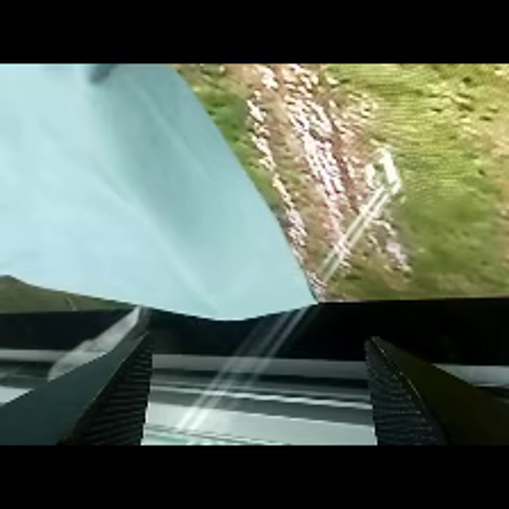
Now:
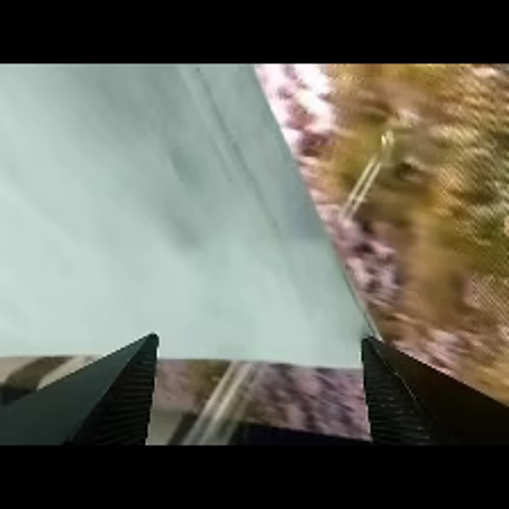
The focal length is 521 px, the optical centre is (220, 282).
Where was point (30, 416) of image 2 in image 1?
on the gripper
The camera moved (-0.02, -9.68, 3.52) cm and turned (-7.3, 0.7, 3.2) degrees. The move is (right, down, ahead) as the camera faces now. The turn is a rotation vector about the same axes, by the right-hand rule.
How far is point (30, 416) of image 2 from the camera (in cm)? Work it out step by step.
Match in image 1: it moves with the camera, so can't triangulate
Depth by eye ≈ 11.4 cm
